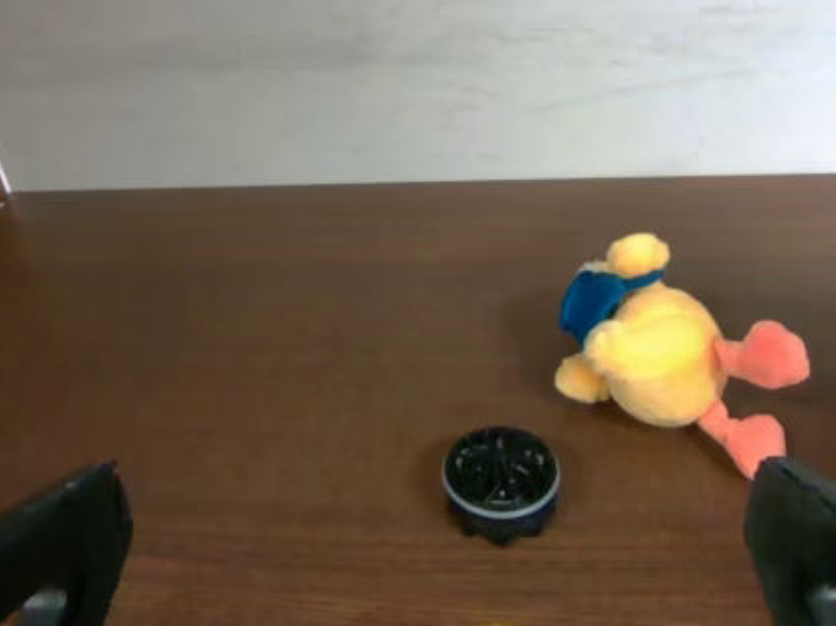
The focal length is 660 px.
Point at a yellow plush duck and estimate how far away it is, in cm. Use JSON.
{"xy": [657, 360], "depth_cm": 30.4}
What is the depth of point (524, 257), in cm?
49.5
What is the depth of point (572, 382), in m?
0.343
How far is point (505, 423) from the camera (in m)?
0.347
